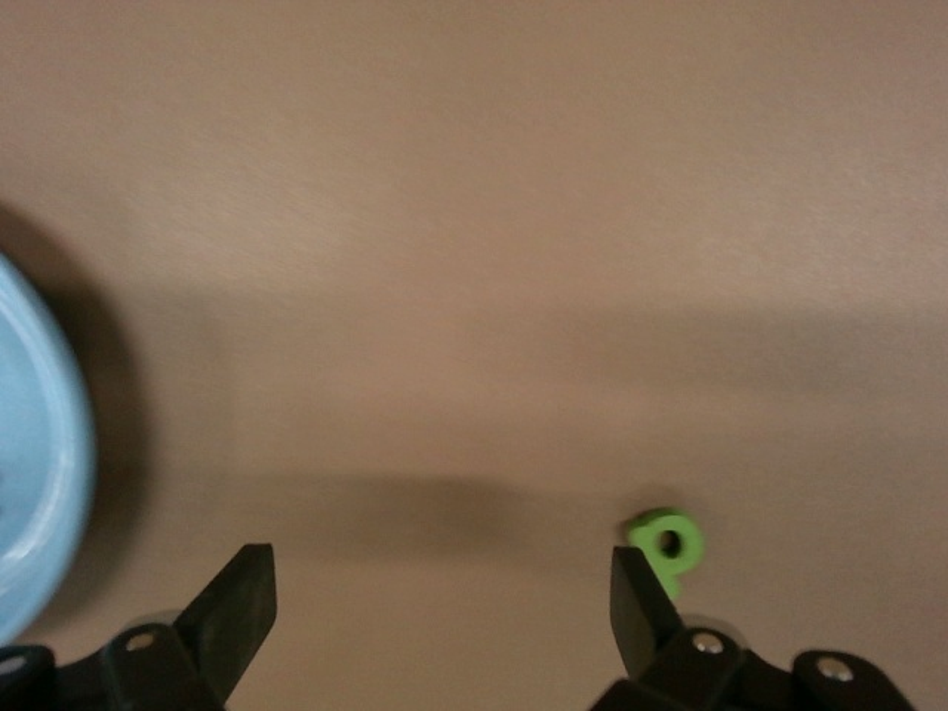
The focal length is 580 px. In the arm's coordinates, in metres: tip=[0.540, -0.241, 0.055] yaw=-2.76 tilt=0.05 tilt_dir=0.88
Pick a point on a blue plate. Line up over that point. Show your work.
Blue plate: at (31, 548)
Where the gripper would land: (458, 503)
Offset right in the image ≈ -0.165 m
Offset up in the image ≈ -0.013 m
Image right, in the arm's axes = (cos(yaw), sin(yaw)) = (cos(-2.76), sin(-2.76)) = (-0.928, -0.372)
Image up, in the arm's axes = (-sin(yaw), cos(yaw)) = (0.372, -0.928)
Move = offset right * image right + offset up * image up = -0.165 * (-0.928, -0.372) + (-0.013) * (0.372, -0.928) = (0.148, 0.073) m
Goal = tip + move = (0.540, -0.241) + (0.148, 0.073) = (0.688, -0.168) m
Distance to move = sqrt(0.148^2 + 0.073^2) = 0.165 m
Lined up before moving (within 0.02 m)? 0.165 >= 0.02, so no
